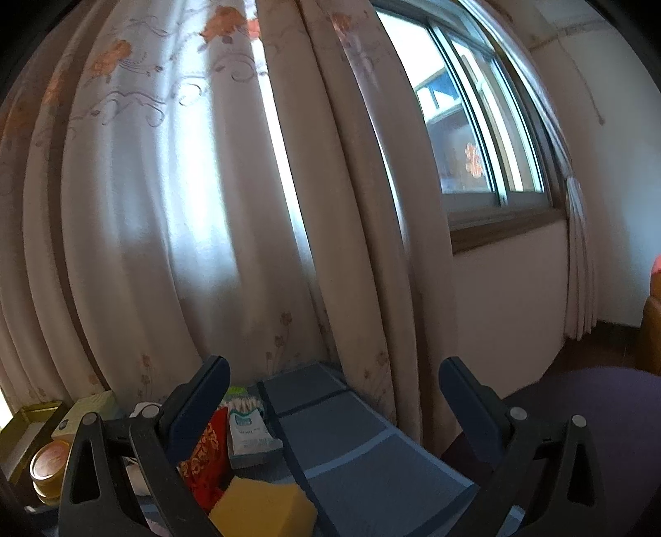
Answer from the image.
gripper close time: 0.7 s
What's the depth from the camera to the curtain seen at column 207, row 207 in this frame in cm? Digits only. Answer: 31.7
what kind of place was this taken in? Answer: It looks like an indoor room in a home, next to a window.
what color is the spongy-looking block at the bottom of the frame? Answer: It's yellow.
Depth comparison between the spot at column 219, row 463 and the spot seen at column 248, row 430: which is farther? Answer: spot seen at column 248, row 430
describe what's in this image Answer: A two-fingered gripper faces a cloth-covered surface with a few packets, a gold-lidded container and a yellow block, with long floral curtains and a sliding window behind.
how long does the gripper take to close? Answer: 0.7 s
